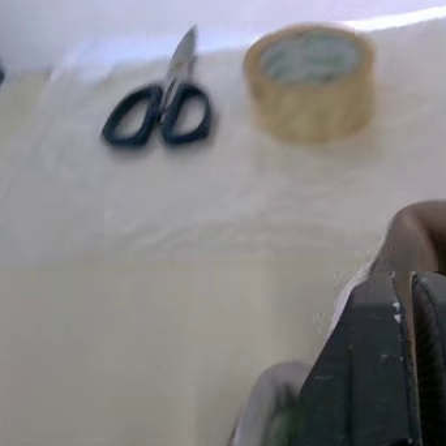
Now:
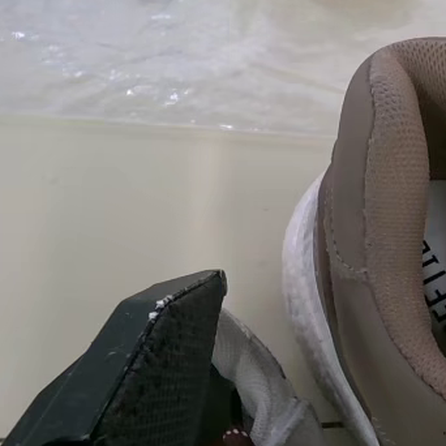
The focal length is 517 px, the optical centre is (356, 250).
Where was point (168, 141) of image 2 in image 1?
[223, 269]
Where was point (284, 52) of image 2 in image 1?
[296, 194]
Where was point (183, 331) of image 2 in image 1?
on the gripper
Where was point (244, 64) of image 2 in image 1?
[267, 206]
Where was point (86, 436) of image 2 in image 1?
on the gripper
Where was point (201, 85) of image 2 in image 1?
[239, 225]
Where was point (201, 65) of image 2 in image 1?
[235, 210]
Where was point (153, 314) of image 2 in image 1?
on the gripper
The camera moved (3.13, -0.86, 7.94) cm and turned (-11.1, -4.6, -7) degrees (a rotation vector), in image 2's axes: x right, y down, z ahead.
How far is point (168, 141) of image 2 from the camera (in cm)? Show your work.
Match in image 1: (223, 269)
Lens distortion: small
Corrected for the turn = (223, 269) rotated by (11.1, 4.6, 7) degrees = (270, 155)
Disparity in x = 270 - 168 = 102 px
Pixels from centre = 270 - 356 = -86 px
Depth = (focal length * move right - pixels from centre * move ahead) / disparity = (517 * 3.13 - (-86) * 7.94) / 102 = (1618.21 - (-682.84)) / 102 = 2301.05 / 102 = 22.6 cm
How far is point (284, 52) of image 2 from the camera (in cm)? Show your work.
Match in image 1: (296, 194)
Lens distortion: small
Corrected for the turn = (296, 194) rotated by (11.1, 4.6, 7) degrees = (350, 85)
Disparity in x = 350 - 284 = 66 px
Pixels from centre = 350 - 356 = -6 px
Depth = (focal length * move right - pixels from centre * move ahead) / disparity = (517 * 3.13 - (-6) * 7.94) / 66 = (1618.21 - (-47.64)) / 66 = 1665.85 / 66 = 25.2 cm
